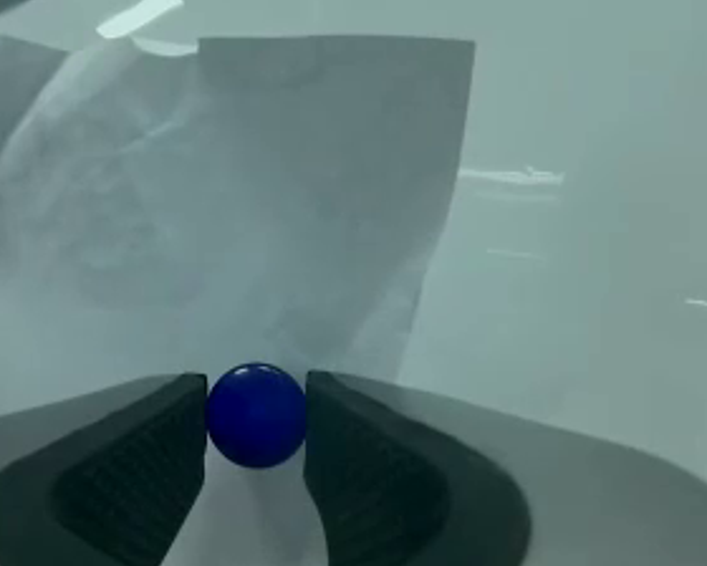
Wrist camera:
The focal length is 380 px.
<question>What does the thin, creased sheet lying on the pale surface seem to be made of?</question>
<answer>It seems to be made of paper or a similar thin sheet material.</answer>
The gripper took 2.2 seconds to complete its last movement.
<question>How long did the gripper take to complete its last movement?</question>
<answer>2.2 seconds</answer>
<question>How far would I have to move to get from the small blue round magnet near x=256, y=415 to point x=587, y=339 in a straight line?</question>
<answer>11.5 cm.</answer>
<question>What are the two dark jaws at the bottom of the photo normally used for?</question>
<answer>They are normally used for grasping and holding objects.</answer>
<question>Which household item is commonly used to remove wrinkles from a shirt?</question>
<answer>A clothes iron</answer>
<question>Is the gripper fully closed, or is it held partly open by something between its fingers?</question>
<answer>Held partly open</answer>
